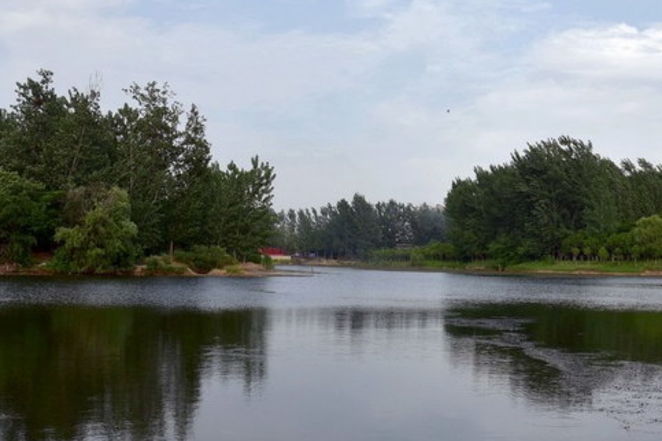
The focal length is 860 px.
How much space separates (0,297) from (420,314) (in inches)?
844

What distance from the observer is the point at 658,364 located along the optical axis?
24.6m

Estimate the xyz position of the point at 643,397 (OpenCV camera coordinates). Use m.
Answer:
(7.08, 4.04, 19.03)

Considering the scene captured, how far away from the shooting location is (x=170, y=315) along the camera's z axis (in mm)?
39392

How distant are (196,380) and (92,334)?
10151mm

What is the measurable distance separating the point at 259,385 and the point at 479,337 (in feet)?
43.3

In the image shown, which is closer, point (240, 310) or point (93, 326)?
point (93, 326)

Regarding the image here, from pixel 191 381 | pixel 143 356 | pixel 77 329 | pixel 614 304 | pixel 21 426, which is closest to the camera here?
pixel 21 426

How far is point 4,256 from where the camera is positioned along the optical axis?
260 feet

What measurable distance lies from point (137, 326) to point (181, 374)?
12079 mm

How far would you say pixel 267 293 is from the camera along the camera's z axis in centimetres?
6215

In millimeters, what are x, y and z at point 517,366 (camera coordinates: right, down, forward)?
(5245, 4082, 23960)

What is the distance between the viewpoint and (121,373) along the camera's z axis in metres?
21.9

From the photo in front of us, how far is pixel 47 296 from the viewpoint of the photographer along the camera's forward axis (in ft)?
164

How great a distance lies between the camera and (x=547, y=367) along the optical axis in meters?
23.6

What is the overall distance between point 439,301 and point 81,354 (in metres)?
33.5

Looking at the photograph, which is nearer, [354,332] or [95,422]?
[95,422]

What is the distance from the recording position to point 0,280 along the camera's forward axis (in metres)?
67.6

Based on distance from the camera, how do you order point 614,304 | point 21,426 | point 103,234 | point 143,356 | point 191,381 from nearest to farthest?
point 21,426 → point 191,381 → point 143,356 → point 614,304 → point 103,234

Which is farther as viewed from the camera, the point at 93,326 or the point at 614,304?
the point at 614,304

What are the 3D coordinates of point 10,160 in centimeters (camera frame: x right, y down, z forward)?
(-2849, -562, 8301)

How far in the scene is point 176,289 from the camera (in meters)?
61.5

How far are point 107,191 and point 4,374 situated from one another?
201ft
